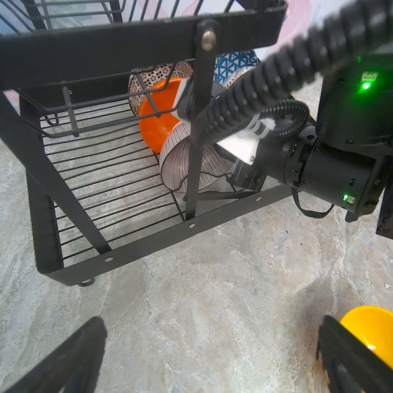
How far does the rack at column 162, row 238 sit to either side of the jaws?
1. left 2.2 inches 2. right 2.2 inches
1.
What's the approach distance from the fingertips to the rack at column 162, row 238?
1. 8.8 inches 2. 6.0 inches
2.
